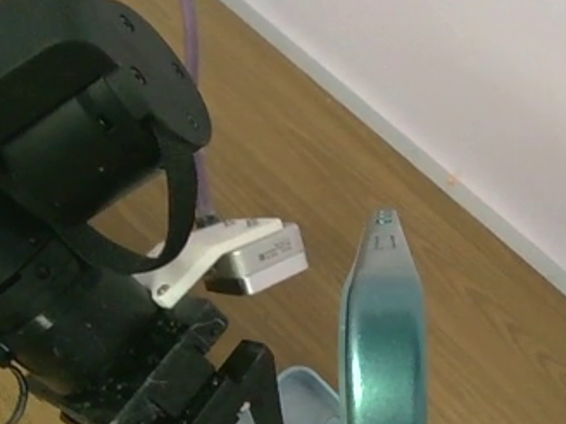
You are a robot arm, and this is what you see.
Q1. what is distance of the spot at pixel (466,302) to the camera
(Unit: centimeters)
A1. Roughly 46.6cm.

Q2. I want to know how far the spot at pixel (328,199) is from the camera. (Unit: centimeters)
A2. Roughly 51.1cm.

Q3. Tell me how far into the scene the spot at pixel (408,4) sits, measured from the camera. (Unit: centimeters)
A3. Roughly 51.8cm.

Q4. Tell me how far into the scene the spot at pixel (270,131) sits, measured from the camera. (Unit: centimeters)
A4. Roughly 54.7cm.

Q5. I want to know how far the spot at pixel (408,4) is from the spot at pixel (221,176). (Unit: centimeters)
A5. Roughly 19.2cm.

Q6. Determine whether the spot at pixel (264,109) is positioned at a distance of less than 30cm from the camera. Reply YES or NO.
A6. NO.

